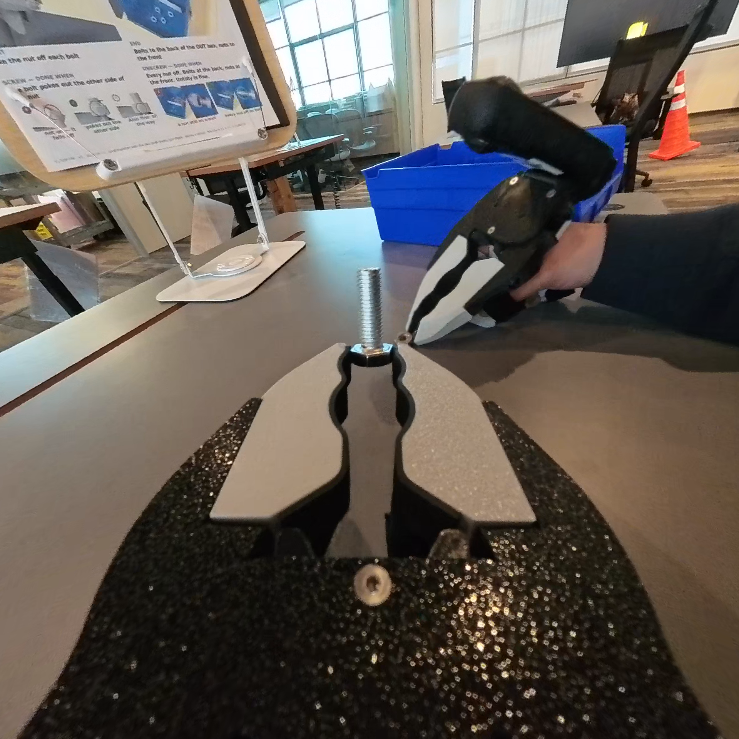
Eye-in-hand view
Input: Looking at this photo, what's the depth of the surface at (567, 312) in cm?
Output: 28.6 cm
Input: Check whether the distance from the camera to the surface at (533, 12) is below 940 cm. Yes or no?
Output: yes
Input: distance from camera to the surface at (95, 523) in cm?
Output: 19.2 cm
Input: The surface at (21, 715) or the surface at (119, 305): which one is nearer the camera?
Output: the surface at (21, 715)
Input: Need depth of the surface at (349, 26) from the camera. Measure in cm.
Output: 493.7 cm
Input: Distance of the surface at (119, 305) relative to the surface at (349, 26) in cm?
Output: 697.8 cm
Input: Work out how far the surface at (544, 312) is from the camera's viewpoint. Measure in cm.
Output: 29.2 cm
